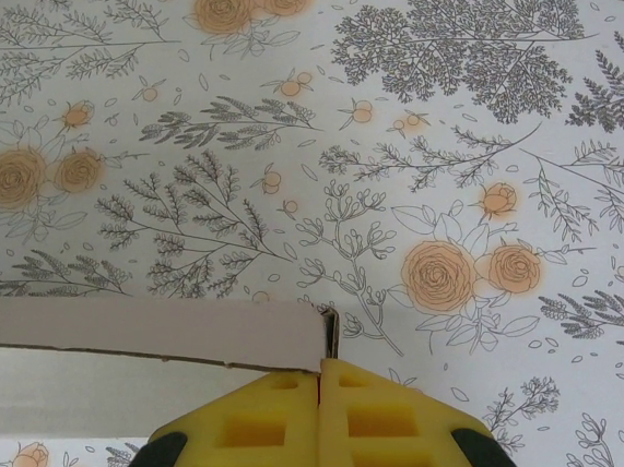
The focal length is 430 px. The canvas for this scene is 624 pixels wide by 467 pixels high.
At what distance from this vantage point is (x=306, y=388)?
7.8 cm

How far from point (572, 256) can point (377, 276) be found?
0.106 metres

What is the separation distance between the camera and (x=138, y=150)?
0.260 meters

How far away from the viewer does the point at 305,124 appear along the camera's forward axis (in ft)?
0.841

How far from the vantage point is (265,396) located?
0.076 m

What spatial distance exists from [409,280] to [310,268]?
0.177ft

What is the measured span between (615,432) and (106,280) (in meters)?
0.278

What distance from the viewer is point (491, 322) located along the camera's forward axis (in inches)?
8.85

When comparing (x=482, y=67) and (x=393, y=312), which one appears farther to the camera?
(x=482, y=67)

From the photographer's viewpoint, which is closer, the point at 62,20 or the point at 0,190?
the point at 0,190

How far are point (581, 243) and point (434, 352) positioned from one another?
0.101 metres

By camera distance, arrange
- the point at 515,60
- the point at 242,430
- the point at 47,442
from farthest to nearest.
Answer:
the point at 515,60 → the point at 47,442 → the point at 242,430

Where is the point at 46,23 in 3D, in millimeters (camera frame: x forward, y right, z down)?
(285, -182, -144)

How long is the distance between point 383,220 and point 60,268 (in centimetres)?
18.8

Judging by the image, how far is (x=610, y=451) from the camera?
8.21 inches

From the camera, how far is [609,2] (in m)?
0.262

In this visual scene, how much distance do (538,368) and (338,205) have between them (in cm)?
13.5

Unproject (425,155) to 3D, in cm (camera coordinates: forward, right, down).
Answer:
(24.7, 6.6, -4.6)

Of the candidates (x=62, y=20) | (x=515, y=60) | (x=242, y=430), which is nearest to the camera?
(x=242, y=430)

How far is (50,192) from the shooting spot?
25.7 centimetres

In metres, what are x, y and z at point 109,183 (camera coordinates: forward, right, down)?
(0.256, -0.122, -0.030)

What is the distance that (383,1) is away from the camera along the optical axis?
0.272 m

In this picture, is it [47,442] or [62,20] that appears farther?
[62,20]
